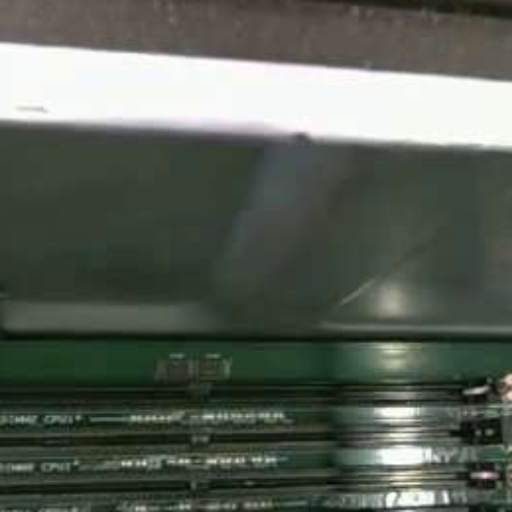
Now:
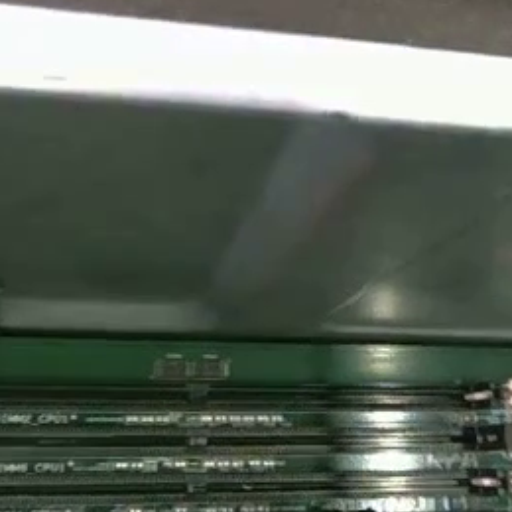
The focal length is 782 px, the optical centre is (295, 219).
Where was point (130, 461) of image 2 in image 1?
[135, 460]
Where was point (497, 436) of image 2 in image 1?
[495, 430]
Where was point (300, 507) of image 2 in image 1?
[302, 502]
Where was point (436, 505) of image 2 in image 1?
[435, 498]
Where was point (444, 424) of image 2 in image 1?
[443, 419]
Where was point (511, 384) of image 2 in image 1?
[507, 379]
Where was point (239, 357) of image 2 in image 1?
[240, 356]
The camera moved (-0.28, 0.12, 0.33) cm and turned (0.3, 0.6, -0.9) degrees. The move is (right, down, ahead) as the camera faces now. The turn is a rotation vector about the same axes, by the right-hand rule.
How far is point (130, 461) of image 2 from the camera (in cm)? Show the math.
Match in image 1: (135, 460)
Lens distortion: small
With the camera's turn undone = (135, 460) rotated by (-0.3, -0.6, 0.9) degrees = (122, 462)
Shift in x = 122 − 130 = -8 px, too small to triangulate
Depth by eye ≈ 17.6 cm
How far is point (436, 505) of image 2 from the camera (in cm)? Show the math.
Match in image 1: (435, 498)
Lens distortion: small
With the camera's turn undone = (435, 498) rotated by (-0.3, -0.6, 0.9) degrees = (422, 504)
Shift in x = 422 − 436 = -14 px
Pixels from centre = 422 − 295 = 127 px
Depth = (focal length × move right − pixels from centre × move ahead) ÷ shift = (782 × (-0.28) − 127 × 0.33) ÷ (-14) = (-218.96 − 41.91) ÷ (-14) = -260.87 ÷ (-14) = 18.6 cm
